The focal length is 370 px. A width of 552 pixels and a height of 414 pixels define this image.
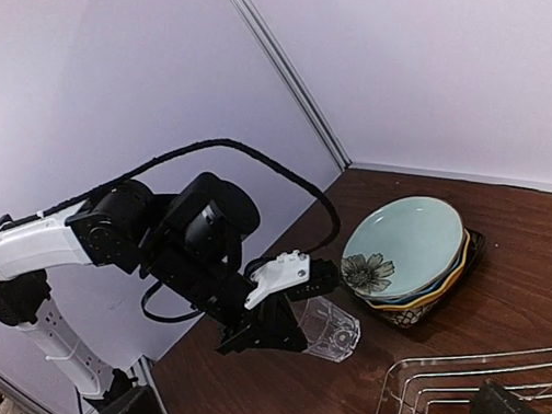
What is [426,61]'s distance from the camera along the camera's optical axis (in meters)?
0.568

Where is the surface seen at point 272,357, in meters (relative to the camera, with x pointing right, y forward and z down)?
(-0.009, 0.590, 0.252)

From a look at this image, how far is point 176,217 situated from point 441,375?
1.180 feet

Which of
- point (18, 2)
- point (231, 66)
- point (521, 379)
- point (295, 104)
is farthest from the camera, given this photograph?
point (295, 104)

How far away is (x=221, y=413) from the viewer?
0.549 meters

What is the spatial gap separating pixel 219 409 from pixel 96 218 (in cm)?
41.6

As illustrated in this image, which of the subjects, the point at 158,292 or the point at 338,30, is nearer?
the point at 338,30

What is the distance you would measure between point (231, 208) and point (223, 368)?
42.9 centimetres

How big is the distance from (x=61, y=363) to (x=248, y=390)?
306 mm

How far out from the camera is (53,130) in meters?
0.657

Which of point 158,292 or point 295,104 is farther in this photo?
point 295,104

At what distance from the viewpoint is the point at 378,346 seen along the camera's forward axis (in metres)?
0.490

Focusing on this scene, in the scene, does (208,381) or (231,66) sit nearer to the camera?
(208,381)

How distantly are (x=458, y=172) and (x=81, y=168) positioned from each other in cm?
77.0

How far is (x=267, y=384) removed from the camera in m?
0.548

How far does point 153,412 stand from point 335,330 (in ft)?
1.272

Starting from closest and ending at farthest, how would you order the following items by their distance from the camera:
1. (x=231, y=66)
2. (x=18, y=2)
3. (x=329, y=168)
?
(x=18, y=2), (x=231, y=66), (x=329, y=168)

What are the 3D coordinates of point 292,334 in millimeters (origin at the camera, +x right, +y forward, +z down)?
(17, 397, 142)

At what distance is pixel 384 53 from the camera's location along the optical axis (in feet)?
2.058

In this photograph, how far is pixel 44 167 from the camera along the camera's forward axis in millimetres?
658

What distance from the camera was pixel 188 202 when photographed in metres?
0.320

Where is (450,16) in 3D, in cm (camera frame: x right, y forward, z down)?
(25.8, 46.8, -29.1)

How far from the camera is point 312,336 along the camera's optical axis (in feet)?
1.431
